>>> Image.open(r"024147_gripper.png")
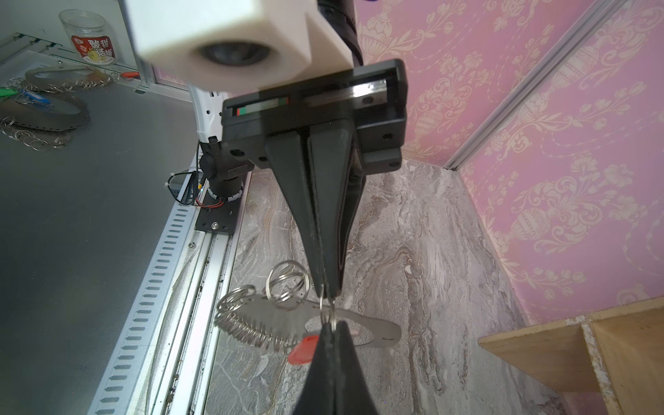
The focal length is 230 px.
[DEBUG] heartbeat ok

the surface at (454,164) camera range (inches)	35
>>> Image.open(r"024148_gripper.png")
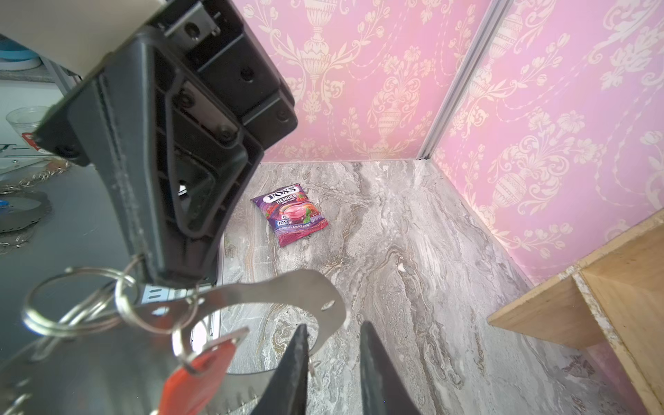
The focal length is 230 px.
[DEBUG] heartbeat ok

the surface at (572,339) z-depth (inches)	19
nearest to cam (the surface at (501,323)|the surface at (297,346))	surface at (297,346)
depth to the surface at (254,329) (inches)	16
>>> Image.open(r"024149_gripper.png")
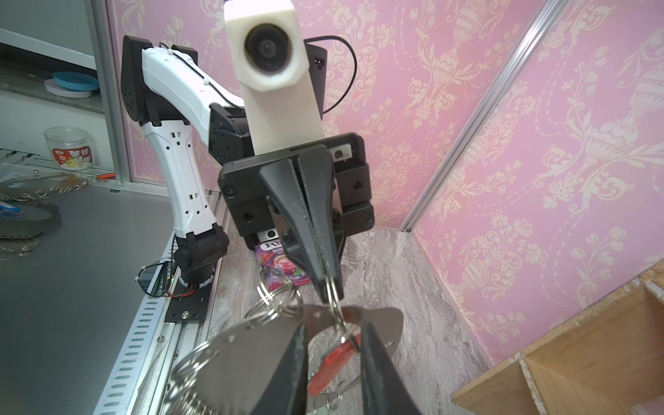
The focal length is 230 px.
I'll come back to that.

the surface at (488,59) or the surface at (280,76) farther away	surface at (488,59)
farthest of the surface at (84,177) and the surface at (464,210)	surface at (464,210)
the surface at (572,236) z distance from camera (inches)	21
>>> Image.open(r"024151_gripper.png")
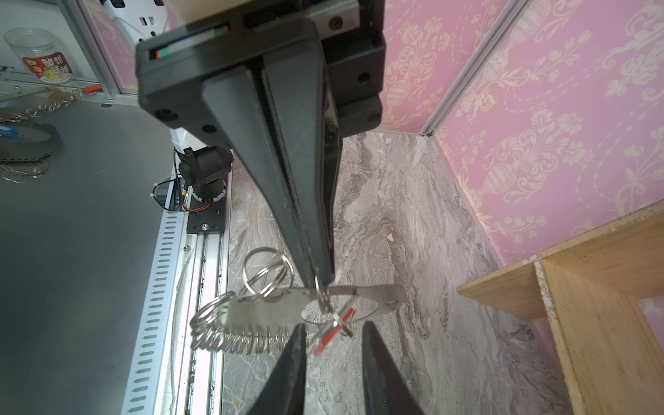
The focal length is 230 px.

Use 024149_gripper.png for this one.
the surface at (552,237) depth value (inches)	23
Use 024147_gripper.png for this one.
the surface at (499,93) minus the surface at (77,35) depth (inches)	7
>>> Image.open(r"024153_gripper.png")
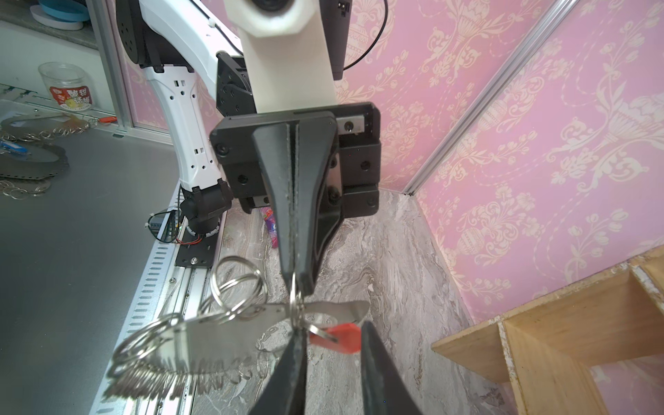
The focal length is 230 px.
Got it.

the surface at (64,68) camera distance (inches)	23
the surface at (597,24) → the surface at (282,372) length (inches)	36
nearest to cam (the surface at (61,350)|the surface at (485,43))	surface at (61,350)
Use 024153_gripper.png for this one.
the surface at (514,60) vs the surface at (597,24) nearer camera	surface at (597,24)
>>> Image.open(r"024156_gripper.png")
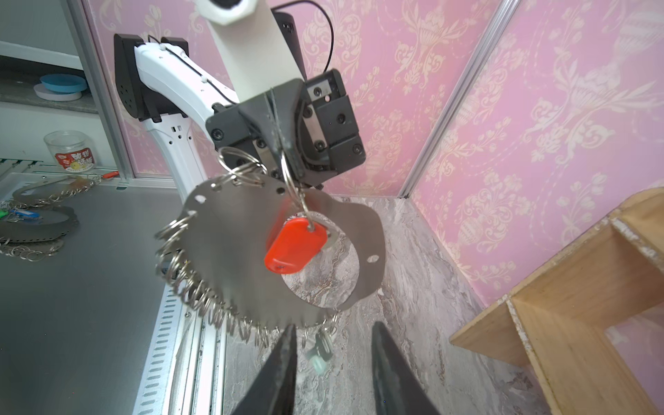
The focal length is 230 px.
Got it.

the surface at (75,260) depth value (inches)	20
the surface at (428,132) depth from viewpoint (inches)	36
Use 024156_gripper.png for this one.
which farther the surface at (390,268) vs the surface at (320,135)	surface at (390,268)
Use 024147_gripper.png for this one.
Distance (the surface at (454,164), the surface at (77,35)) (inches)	45
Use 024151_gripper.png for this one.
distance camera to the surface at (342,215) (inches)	24
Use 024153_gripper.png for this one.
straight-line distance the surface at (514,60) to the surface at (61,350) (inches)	46
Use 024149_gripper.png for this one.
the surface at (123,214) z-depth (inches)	23
